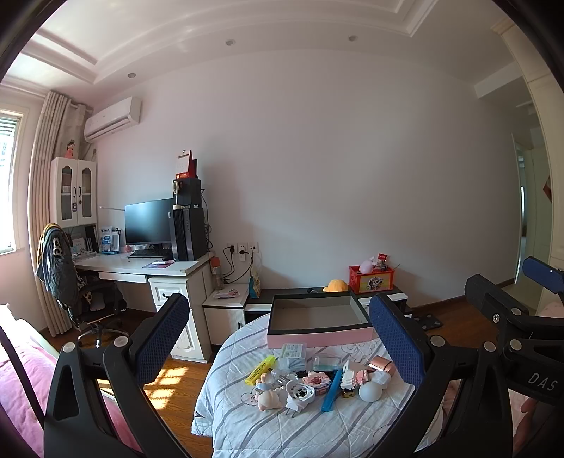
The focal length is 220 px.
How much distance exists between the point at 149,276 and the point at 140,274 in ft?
0.244

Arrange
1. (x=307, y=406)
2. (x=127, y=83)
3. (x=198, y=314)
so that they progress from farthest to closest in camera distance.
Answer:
(x=127, y=83) > (x=198, y=314) > (x=307, y=406)

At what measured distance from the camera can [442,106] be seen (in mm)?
1503

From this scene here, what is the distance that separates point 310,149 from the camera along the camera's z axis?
1.637 meters

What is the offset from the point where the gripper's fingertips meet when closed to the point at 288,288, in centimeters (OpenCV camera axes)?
(9.2, 42.7, 160.3)

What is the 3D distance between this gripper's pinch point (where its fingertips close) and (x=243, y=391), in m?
0.371

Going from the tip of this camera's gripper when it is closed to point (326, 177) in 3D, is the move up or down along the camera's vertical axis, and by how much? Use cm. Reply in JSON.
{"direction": "up", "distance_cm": 46.4}

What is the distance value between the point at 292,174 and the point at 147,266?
4.181 ft

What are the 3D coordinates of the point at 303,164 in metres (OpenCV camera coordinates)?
(0.203, -0.534, 1.650)

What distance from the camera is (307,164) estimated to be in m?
1.649

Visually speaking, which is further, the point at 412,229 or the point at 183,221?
the point at 412,229

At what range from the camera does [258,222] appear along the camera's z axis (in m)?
1.705

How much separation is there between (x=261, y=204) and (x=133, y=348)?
1.653 metres

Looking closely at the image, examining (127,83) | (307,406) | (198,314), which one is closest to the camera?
(307,406)

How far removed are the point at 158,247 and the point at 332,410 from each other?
1807 millimetres

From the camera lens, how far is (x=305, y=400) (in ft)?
0.979

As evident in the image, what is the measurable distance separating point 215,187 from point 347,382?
164.5 centimetres

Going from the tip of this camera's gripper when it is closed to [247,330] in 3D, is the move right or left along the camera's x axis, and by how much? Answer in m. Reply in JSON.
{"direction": "left", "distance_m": 0.090}

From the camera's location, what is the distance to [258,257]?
5.682 ft

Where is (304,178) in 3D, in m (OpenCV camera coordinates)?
(0.212, -0.417, 1.659)

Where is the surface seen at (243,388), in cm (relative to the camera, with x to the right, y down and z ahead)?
(-7.1, 32.5, 36.4)

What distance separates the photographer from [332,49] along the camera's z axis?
1514 mm

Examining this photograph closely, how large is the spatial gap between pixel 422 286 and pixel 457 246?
57.4cm

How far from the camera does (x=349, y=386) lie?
1.047 feet

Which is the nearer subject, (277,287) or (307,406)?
(307,406)

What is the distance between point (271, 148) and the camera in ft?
5.416

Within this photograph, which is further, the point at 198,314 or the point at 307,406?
the point at 198,314
